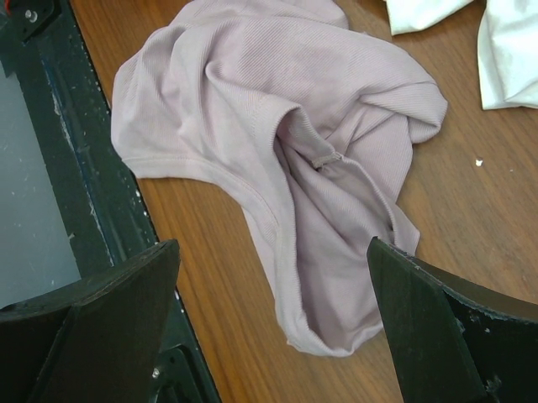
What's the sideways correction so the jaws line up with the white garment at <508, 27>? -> 14.7 cm to the right.
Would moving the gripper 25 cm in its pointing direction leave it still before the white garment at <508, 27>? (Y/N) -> N.
